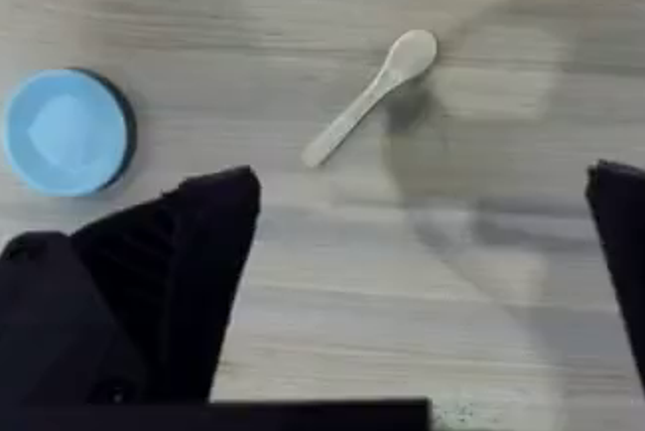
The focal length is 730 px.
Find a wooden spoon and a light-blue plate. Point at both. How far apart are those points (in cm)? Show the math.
Wooden spoon: pixel (372, 98), depth ≈ 43.9 cm
Light-blue plate: pixel (64, 130), depth ≈ 45.0 cm
Gap in the image plane ≈ 19.2 cm
Depth gap = 45.0 − 43.9 = 1.1 cm
Straight-line distance = √(gap in the image plane² + depth gap²) = √(19.2² + 1.1²) = 19.2 cm
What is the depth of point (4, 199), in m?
0.462
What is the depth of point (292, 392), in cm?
46.5
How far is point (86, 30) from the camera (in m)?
0.447
